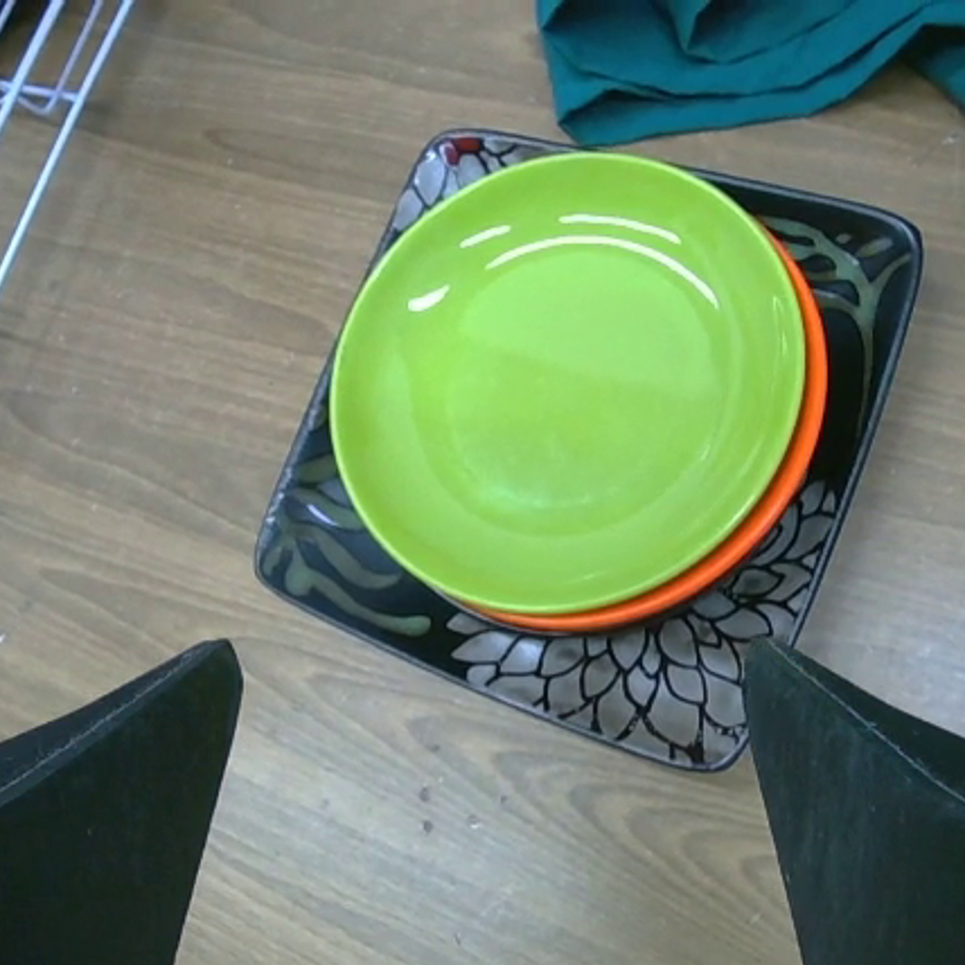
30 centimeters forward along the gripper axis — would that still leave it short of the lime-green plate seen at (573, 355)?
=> no
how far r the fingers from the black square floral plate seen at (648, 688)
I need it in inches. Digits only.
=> 5.8
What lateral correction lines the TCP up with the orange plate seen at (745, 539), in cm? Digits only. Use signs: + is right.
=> 6.9
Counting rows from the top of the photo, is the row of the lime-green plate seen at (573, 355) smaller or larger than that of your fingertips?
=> smaller
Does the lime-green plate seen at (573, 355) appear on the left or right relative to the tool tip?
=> right
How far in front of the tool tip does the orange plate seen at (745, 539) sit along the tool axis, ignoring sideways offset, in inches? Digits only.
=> 3.1
